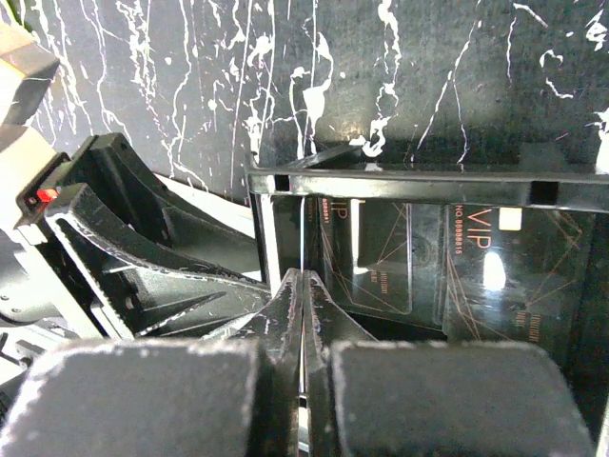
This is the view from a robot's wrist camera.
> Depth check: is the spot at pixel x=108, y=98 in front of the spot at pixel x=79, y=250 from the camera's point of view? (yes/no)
no
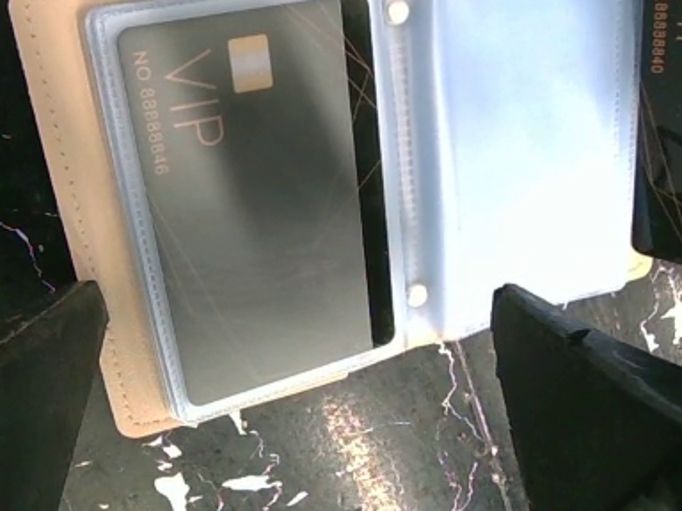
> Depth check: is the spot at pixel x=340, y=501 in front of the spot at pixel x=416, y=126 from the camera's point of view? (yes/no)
no
